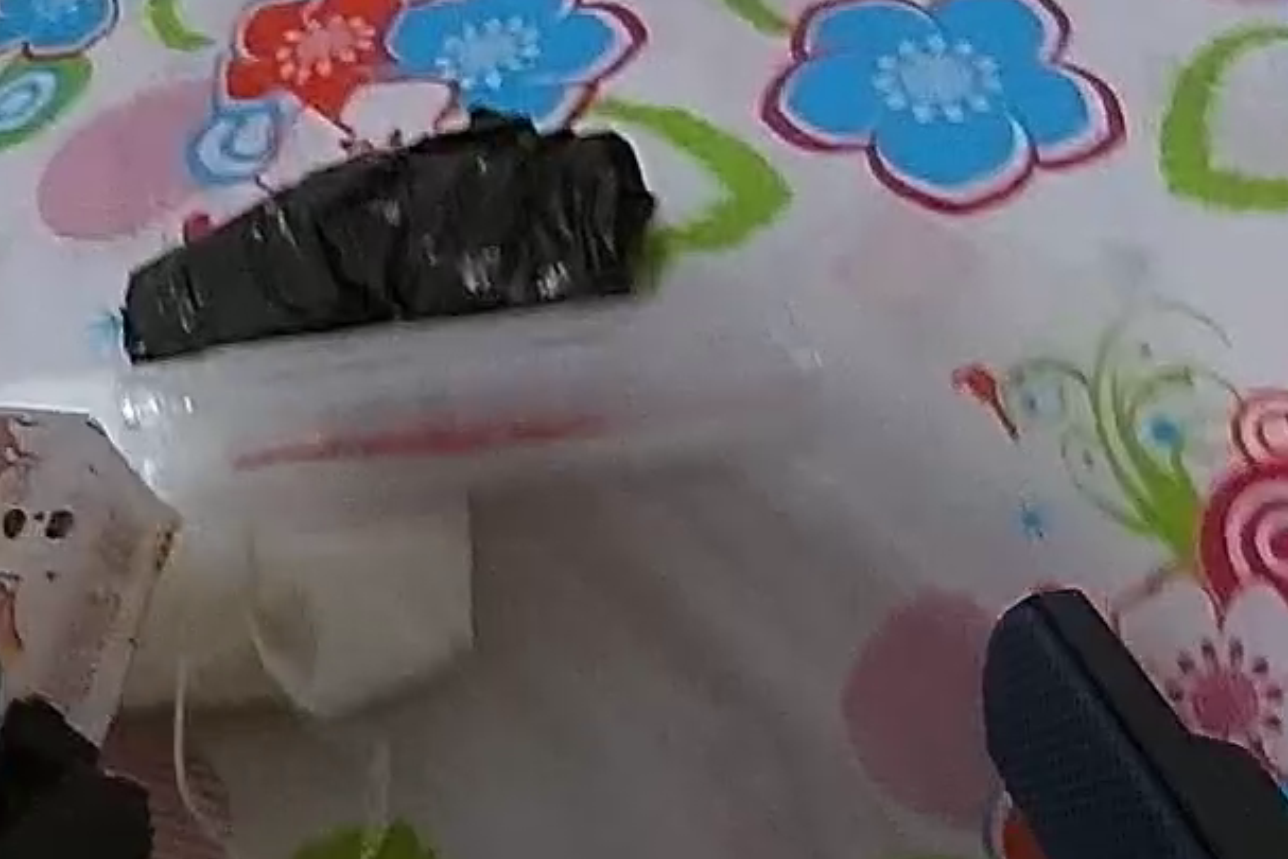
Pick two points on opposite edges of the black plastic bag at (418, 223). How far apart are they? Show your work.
Real size ≈ 9.9 cm
Endpoints: (150, 261), (647, 191)
Size in pixels = √((647 − 150)² + (261 − 191)²) = 502 px
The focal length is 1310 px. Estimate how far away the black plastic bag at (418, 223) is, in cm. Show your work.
Depth = focal length × real size / size in pixels = 1310 × 9.9 / 502 = 25.8 cm
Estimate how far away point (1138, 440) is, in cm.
20.2
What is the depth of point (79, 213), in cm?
32.7
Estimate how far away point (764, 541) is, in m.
0.208
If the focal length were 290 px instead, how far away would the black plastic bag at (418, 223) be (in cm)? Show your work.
Depth = focal length × real size / size in pixels = 290 × 9.9 / 502 = 5.7 cm
